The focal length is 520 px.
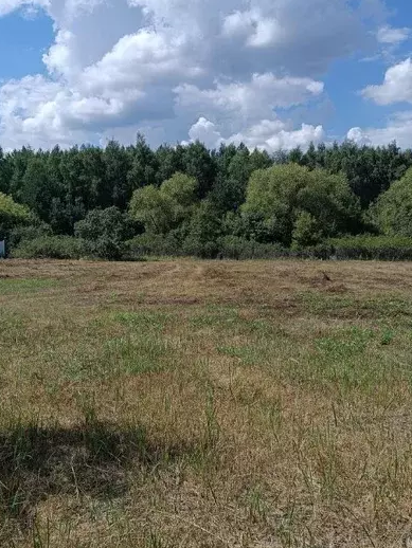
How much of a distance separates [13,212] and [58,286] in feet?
111

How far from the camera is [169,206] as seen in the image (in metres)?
59.2

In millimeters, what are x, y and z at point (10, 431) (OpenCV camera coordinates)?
(-1795, 1437, 4722)

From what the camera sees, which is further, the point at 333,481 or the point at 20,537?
the point at 333,481

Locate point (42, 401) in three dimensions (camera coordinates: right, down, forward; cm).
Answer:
(-181, 142, 573)

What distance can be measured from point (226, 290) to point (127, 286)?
463 centimetres

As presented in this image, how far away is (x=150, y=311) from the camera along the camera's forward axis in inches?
556

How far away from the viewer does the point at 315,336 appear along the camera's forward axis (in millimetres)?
10467

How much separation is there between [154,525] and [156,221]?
56.2m

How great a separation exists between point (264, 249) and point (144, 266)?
14127 millimetres

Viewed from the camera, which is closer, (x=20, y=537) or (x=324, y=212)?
(x=20, y=537)

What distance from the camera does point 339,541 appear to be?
3.14 m

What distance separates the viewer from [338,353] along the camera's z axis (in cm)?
858

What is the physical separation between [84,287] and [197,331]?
1091 centimetres

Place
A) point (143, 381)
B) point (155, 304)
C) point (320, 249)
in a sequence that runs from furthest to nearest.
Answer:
1. point (320, 249)
2. point (155, 304)
3. point (143, 381)

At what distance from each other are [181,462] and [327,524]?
1220 millimetres

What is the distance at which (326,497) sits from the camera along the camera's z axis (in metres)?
3.58

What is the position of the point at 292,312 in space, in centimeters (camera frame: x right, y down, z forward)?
(234, 103, 1414)

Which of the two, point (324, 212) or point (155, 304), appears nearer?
point (155, 304)

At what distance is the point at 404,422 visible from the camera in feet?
16.9

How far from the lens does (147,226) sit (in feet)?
194

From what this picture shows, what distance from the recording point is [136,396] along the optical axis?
5.92m

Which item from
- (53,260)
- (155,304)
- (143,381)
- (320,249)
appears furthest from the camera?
(320,249)
